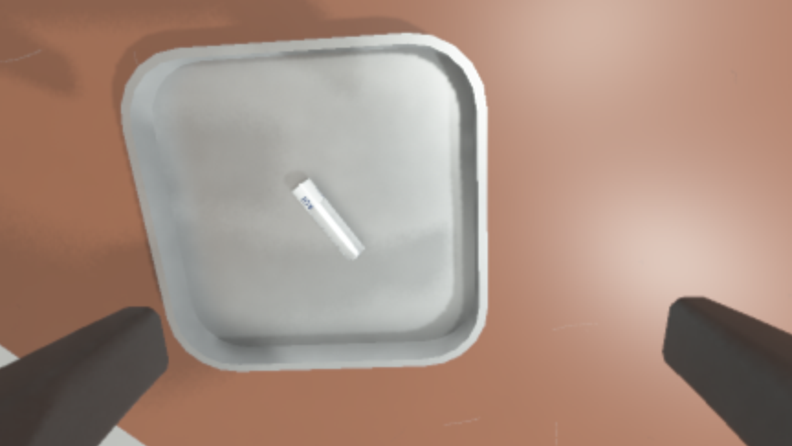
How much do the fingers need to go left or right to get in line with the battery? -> I'd say 39 mm to the left.
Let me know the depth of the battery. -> It's about 207 mm away.
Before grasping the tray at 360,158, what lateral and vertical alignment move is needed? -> The offset is 24 mm to the left and 20 mm up.
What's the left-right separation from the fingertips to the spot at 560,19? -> About 66 mm to the right, I think.
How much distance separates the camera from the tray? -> Depth: 208 mm.
